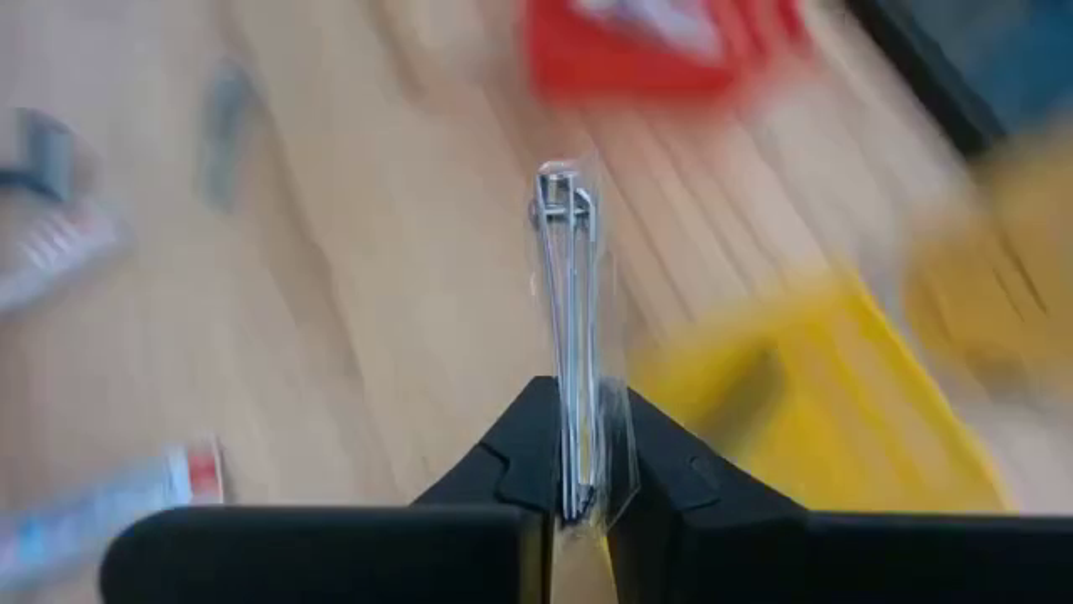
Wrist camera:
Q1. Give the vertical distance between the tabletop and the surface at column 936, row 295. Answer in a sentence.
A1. Its height is 38 mm.

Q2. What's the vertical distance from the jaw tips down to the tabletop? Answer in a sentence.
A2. I'd estimate 140 mm.

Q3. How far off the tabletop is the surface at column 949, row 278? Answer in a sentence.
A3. It's 47 mm up.

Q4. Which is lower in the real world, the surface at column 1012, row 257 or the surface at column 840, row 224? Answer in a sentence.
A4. It's the surface at column 840, row 224.

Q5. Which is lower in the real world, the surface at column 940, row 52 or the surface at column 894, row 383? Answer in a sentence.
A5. It's the surface at column 940, row 52.

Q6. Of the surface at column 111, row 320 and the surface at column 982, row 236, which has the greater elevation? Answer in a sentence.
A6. The surface at column 982, row 236 is higher.

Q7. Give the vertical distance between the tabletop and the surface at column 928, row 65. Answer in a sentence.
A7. Its height is 16 mm.

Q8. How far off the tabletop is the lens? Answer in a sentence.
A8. It's 247 mm up.

